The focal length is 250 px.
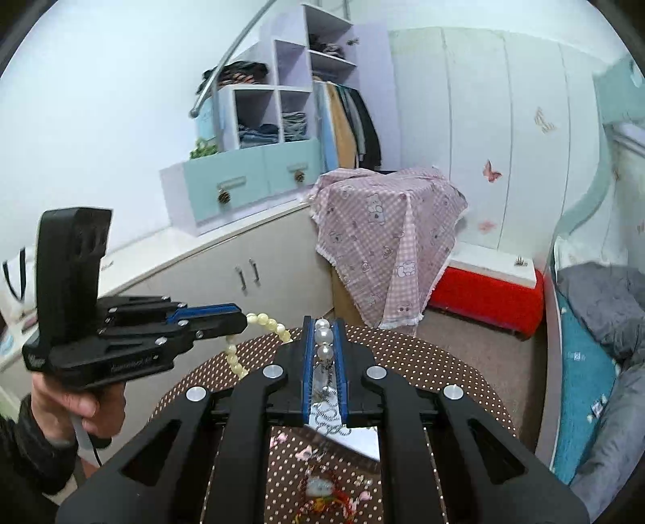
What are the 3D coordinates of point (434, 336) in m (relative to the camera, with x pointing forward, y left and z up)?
(1.262, -0.639, -0.412)

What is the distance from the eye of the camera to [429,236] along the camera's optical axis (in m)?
1.10

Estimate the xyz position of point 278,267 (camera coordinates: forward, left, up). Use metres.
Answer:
(1.070, 0.185, -0.016)

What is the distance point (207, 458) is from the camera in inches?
2.00

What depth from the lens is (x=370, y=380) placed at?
0.07m

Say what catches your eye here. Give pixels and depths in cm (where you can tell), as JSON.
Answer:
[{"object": "pale stone", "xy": [323, 490]}, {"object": "brown dotted cloth", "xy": [444, 359], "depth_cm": 35.9}, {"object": "thin silvery chain", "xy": [329, 407]}]

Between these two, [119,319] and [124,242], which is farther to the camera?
[124,242]

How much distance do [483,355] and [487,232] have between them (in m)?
0.75

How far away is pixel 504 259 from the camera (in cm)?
118.7

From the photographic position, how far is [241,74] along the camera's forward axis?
2.632 ft

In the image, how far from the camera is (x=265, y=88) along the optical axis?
0.88m

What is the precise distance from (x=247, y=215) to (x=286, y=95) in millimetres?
651

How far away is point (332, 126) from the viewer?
3.759 feet

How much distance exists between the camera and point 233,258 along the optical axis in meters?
0.88

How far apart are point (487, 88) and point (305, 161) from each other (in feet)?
3.82

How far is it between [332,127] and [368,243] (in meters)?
0.63

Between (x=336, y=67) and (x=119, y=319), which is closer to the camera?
(x=119, y=319)

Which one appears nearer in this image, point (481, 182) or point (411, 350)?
point (411, 350)
